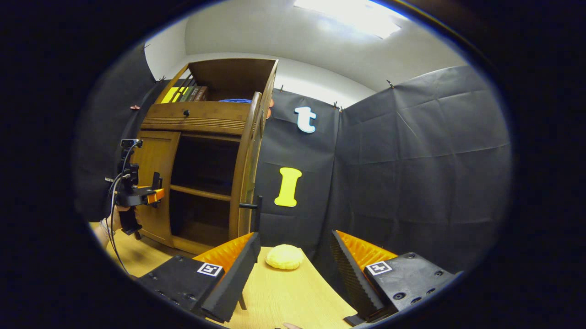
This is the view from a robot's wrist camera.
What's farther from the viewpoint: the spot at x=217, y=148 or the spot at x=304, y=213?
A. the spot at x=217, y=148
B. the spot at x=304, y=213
B.
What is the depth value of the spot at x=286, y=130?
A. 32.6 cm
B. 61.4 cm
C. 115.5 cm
C.
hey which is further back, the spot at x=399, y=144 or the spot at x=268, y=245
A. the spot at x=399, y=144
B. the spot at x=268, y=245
B.
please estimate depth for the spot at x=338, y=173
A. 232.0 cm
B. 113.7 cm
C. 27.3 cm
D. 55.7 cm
B.
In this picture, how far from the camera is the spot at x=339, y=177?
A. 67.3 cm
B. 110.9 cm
B.
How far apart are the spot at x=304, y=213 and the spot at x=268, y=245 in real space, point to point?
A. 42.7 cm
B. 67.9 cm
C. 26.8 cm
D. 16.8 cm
A.
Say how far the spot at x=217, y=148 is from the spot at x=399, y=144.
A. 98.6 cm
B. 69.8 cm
A.
